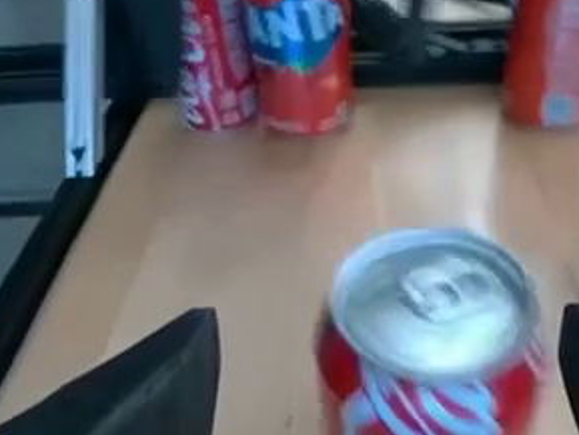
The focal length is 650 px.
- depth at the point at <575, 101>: 0.42 m
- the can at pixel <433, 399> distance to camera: 0.15 m
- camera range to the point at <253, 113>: 0.48 m
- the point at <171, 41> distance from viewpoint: 0.21 m
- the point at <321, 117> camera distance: 0.44 m
